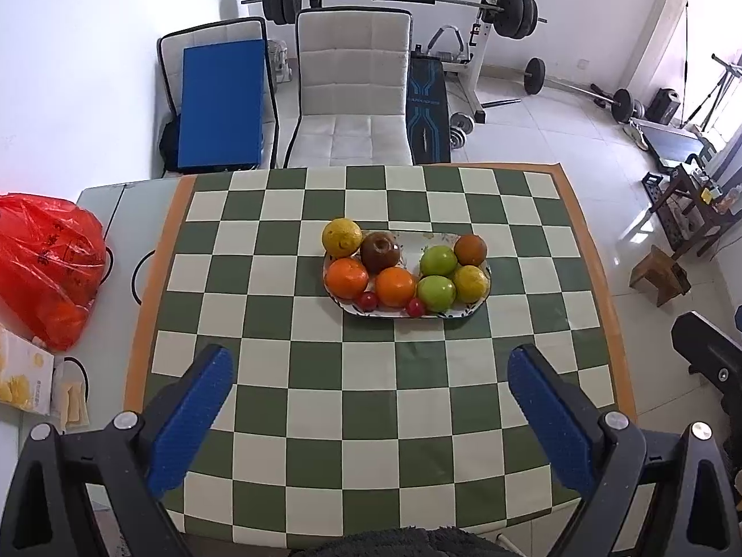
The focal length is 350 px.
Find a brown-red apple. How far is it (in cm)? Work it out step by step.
Position in the image: (380, 252)
Edges: (361, 260), (396, 241)
Size in the image = sqrt((396 - 361)**2 + (260 - 241)**2) = 40 px
True size ~ 6.2 cm
Depth = focal length * true size / size in the image = 350 * 6.2 / 40 = 54.2 cm
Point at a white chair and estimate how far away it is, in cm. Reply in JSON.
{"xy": [354, 87], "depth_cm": 117.1}
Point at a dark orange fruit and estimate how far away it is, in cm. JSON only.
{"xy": [471, 251], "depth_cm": 53.0}
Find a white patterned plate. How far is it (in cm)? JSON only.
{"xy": [411, 239], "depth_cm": 58.9}
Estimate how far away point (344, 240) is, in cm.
51.5
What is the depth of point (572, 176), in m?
1.75
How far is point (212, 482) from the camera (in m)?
0.38
